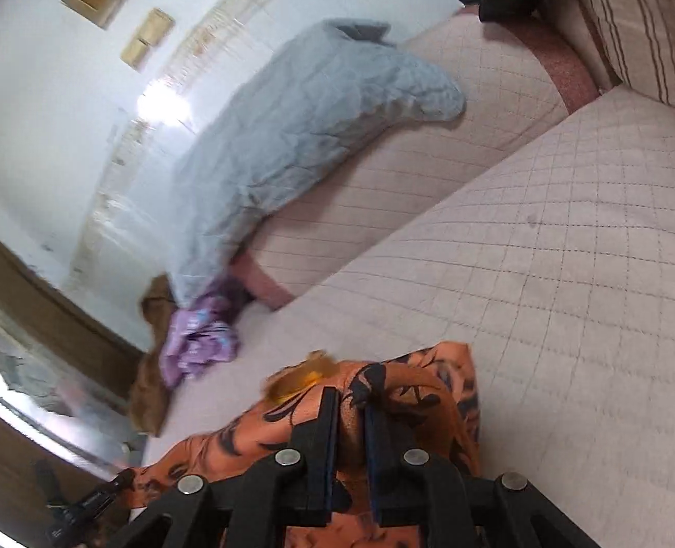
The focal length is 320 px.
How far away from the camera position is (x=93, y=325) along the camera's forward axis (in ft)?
3.206

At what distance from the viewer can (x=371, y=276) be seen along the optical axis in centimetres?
44.7

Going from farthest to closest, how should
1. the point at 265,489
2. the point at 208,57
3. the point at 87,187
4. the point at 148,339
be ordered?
the point at 148,339
the point at 87,187
the point at 208,57
the point at 265,489

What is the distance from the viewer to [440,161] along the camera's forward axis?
42.8 cm

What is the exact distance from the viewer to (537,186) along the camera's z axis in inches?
12.34

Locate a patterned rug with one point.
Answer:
[662, 34]

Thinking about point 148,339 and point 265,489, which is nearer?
point 265,489

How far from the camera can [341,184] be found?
47.7 cm

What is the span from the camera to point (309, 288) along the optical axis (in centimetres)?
59.8

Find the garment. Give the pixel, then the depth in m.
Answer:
(409, 380), 0.108 m

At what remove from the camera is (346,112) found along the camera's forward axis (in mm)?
381

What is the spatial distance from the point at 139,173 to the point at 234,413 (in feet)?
2.462

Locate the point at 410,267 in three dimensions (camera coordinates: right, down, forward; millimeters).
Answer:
(92, -9, 392)

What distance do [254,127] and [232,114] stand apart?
14.4 centimetres

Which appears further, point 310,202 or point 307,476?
point 310,202

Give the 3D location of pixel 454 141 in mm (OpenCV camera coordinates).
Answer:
(165, -195, 408)

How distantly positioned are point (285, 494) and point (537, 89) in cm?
52.2

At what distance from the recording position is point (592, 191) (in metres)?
0.244

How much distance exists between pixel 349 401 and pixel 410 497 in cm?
4.2
